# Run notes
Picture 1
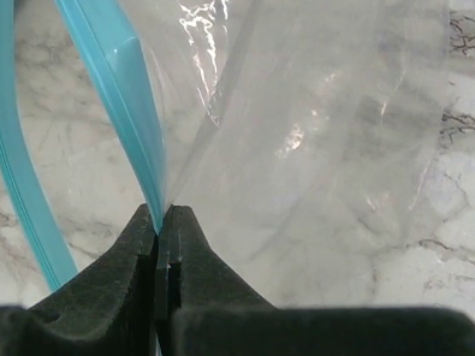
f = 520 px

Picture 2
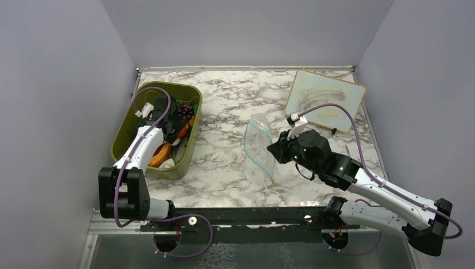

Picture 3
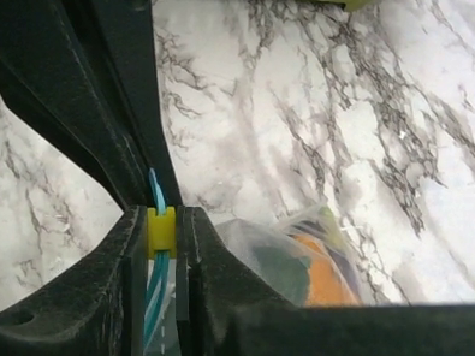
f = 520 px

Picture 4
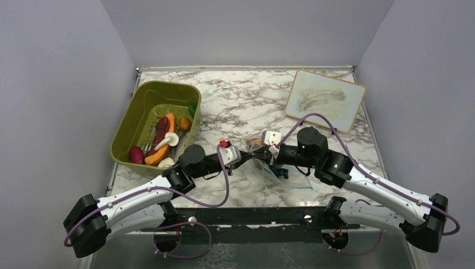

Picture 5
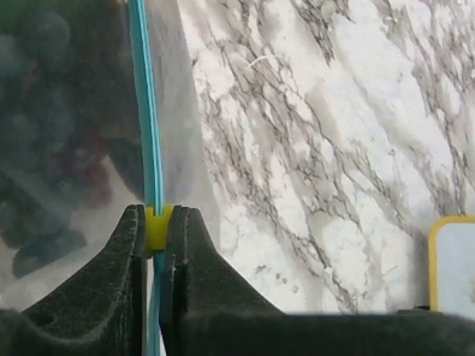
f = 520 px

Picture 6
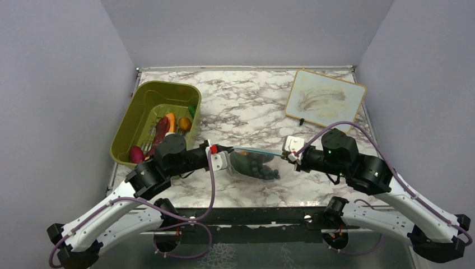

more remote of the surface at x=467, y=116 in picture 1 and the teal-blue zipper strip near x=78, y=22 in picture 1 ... the surface at x=467, y=116 in picture 1
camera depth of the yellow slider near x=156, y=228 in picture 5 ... 12.9 centimetres
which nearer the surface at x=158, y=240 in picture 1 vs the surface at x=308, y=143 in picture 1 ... the surface at x=158, y=240 in picture 1
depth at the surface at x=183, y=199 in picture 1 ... 36.7 centimetres
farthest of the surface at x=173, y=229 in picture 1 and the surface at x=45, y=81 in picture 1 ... the surface at x=45, y=81 in picture 1
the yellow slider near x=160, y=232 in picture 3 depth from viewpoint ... 14.3 centimetres
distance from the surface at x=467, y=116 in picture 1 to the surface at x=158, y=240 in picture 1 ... 26.8 centimetres
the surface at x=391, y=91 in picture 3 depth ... 49.1 centimetres
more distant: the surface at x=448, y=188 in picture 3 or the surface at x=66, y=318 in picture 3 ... the surface at x=448, y=188 in picture 3
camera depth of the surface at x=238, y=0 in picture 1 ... 38.4 centimetres
